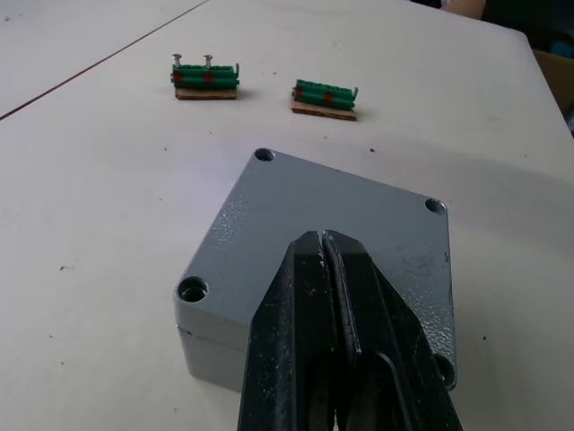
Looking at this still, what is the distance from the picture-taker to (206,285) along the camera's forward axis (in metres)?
0.097

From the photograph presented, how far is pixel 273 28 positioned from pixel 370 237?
0.313 meters

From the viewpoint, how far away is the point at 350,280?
0.235 ft

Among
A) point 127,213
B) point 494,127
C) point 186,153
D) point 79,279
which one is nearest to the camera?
point 79,279

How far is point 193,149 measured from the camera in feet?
0.707

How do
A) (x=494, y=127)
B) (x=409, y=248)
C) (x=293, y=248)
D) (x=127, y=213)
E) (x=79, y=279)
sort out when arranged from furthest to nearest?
(x=494, y=127), (x=127, y=213), (x=79, y=279), (x=409, y=248), (x=293, y=248)

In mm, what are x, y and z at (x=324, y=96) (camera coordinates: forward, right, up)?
(261, 27, 87)

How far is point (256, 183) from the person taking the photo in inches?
4.98

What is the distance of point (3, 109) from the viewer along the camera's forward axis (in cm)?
21.2

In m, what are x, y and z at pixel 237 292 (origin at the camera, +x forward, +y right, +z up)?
(0.096, -0.014, -0.021)

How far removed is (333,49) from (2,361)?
0.339 meters

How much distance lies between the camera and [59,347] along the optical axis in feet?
0.422

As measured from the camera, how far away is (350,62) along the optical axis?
0.331 meters

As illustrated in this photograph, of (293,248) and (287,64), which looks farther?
(287,64)

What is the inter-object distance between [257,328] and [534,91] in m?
0.419

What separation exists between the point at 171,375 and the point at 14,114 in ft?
0.624

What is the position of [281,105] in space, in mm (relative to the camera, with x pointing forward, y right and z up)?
(265, -5, 81)

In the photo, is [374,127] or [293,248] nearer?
[293,248]

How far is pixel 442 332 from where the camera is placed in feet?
0.320

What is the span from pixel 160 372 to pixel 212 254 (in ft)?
0.191

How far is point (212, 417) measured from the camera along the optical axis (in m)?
0.121

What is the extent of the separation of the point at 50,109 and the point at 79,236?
0.110 meters

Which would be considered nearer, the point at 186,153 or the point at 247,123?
the point at 186,153
